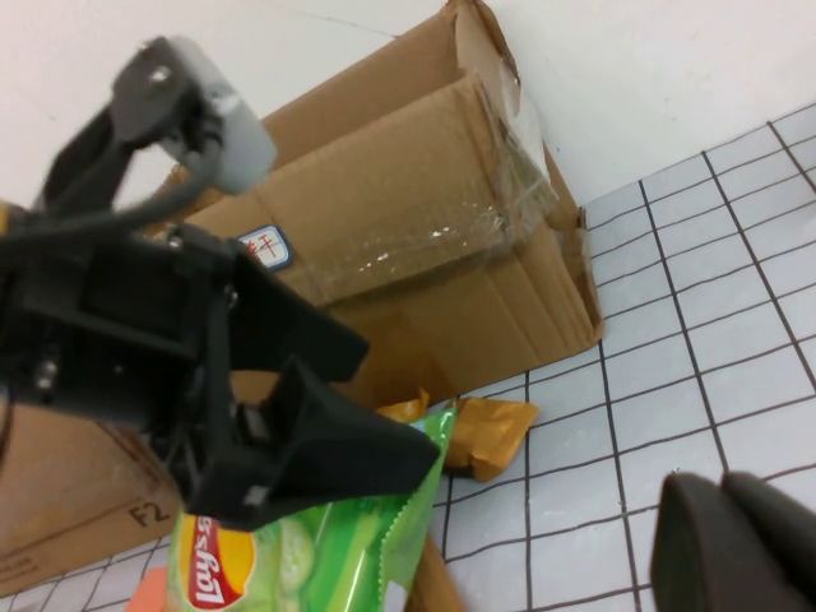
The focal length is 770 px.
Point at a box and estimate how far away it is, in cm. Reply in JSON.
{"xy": [415, 198], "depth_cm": 39.2}
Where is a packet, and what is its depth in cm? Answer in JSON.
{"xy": [491, 427], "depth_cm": 41.6}
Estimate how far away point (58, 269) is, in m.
0.22
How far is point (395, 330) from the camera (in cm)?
45.7
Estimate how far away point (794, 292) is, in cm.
40.9
